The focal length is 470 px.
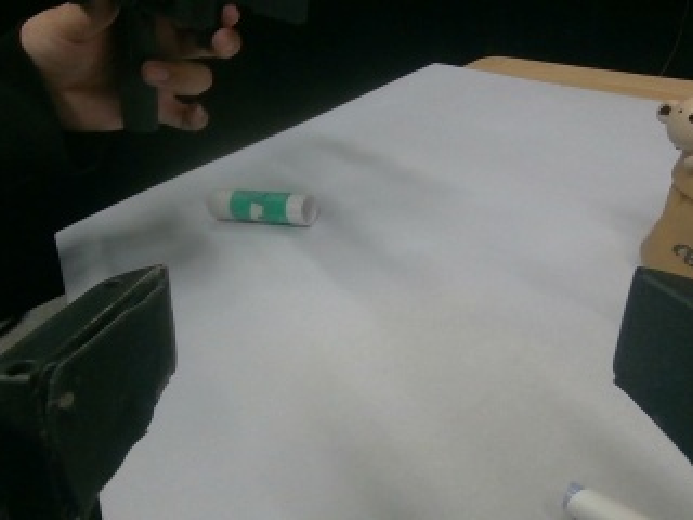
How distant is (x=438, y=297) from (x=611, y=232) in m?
0.117

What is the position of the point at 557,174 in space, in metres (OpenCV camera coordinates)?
(0.159, -0.064, 0.354)

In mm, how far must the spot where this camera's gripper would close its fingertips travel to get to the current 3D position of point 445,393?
134

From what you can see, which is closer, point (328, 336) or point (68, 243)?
point (328, 336)

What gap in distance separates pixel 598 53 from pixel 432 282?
1471mm

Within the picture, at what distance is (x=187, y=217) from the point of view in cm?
43.1

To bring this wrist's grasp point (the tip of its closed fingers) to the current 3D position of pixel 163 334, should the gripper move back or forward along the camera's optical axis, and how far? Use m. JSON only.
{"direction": "back", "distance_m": 0.029}

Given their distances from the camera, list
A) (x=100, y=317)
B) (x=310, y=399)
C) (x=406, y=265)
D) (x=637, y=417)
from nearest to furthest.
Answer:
(x=100, y=317) < (x=637, y=417) < (x=310, y=399) < (x=406, y=265)

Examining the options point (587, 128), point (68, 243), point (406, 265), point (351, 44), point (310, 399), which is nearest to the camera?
point (310, 399)

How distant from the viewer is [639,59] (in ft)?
4.441

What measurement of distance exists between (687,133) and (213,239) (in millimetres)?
322

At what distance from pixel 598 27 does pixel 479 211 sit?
1378mm

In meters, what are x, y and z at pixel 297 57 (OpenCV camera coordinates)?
(-0.101, -0.421, 0.976)

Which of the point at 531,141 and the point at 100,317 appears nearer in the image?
the point at 100,317

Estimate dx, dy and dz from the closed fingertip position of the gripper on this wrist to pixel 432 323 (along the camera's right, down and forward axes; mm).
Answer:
(39, 29, 151)

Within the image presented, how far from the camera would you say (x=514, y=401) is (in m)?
0.215

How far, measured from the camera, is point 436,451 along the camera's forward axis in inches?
8.06

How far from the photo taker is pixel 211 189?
0.467 meters

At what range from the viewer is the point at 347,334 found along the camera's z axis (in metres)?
0.272

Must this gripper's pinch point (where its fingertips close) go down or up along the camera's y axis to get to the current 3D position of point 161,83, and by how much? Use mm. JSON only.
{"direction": "up", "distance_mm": 118}

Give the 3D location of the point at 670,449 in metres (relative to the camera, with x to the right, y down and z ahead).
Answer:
(0.127, 0.074, 0.183)

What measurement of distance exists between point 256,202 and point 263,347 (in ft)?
0.458

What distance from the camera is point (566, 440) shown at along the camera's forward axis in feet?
0.641

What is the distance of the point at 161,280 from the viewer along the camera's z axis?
0.084 metres

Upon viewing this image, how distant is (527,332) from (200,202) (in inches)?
12.76

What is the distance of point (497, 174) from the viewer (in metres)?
0.373

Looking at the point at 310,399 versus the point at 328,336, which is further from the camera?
the point at 328,336
